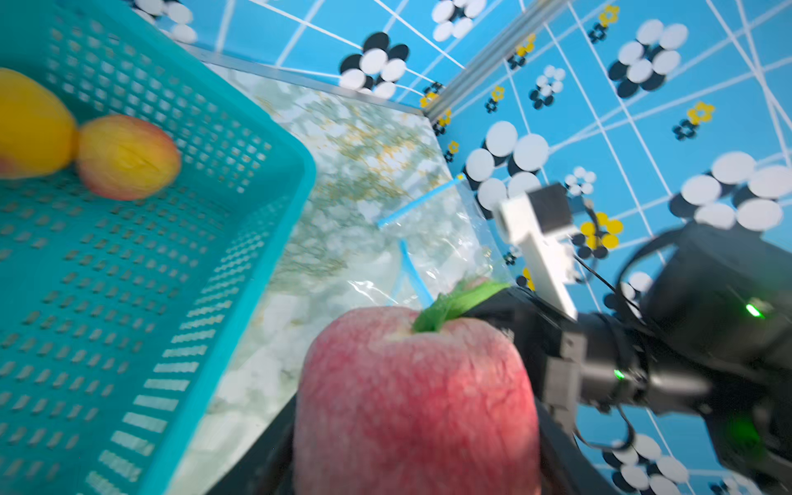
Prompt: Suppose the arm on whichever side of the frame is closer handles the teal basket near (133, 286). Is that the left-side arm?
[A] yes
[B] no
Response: A

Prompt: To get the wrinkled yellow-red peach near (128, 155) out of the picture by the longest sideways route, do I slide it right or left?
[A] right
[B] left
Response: A

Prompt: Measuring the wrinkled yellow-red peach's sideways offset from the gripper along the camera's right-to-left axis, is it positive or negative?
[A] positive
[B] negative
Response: A

